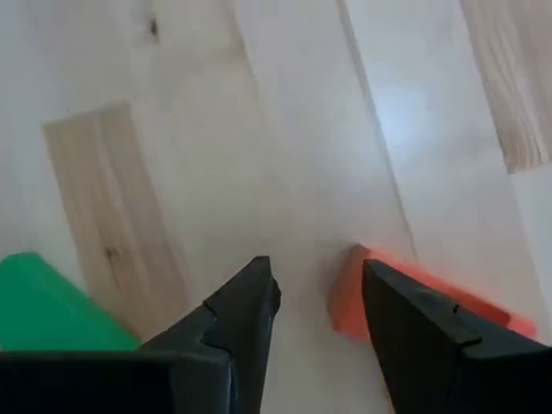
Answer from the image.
Q1. what is distance of the surface at (524, 89) to the camera
Report lengths in m. Roughly is fine. Use a full sentence.
A1. The z-distance from the camera to the surface at (524, 89) is 0.14 m.

Q2. Report the point-to-point distance between the surface at (524, 89) and the surface at (69, 261). Report lengths in m. Roughly is fine. Use a full sentence.
A2. The segment joining the surface at (524, 89) and the surface at (69, 261) has a length of 0.20 m.

Q3. what is distance of the surface at (362, 354) to the camera
Report lengths in m. Roughly is fine. Use a full sentence.
A3. Along the camera's viewing axis, the surface at (362, 354) is 0.15 m out.

Q4. camera to the surface at (33, 248) distance pls
Report lengths in m. Roughly is fine. Use a full sentence.
A4. The estimated depth of the surface at (33, 248) from the camera is 0.16 m.

